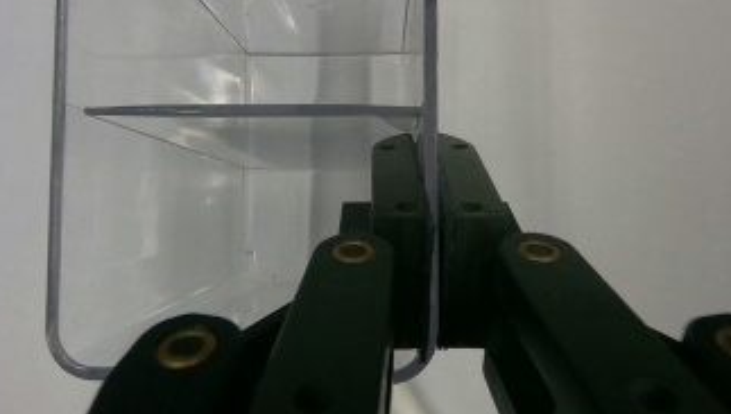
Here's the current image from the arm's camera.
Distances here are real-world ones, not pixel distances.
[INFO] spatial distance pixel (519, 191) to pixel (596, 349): 165 mm.
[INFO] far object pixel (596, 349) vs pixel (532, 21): Pixel (532, 21).
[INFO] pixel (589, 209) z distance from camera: 212 mm.
